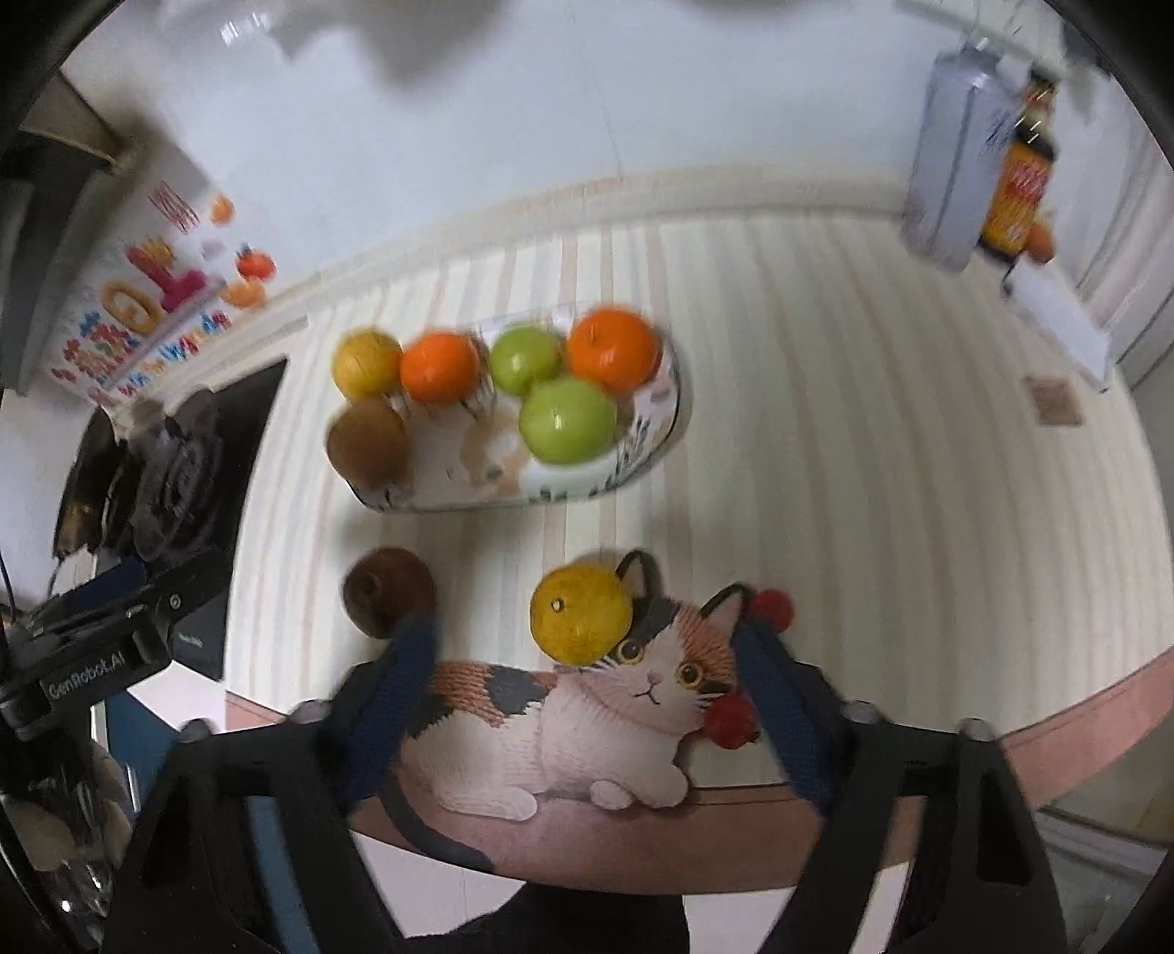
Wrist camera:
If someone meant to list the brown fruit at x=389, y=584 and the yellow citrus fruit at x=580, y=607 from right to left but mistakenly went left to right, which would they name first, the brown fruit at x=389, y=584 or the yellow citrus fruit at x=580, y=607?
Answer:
the brown fruit
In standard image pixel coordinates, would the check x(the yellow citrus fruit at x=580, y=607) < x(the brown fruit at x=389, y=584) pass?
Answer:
no
